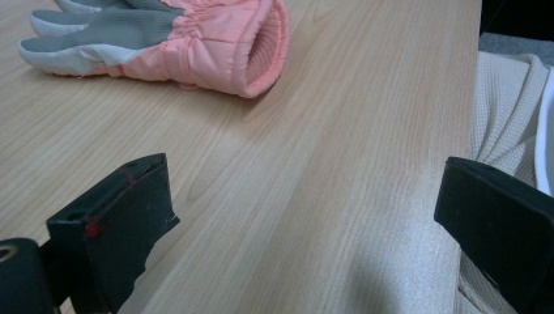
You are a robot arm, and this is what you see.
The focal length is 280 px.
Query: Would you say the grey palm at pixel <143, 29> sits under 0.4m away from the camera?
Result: yes
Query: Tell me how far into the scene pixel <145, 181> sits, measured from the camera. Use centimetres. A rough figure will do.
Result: around 8cm
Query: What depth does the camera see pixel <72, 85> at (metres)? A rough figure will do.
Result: around 0.21m
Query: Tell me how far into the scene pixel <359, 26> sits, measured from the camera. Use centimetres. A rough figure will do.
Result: around 24cm
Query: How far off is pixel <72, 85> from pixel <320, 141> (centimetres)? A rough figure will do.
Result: around 19cm
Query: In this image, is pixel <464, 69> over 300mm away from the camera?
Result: no
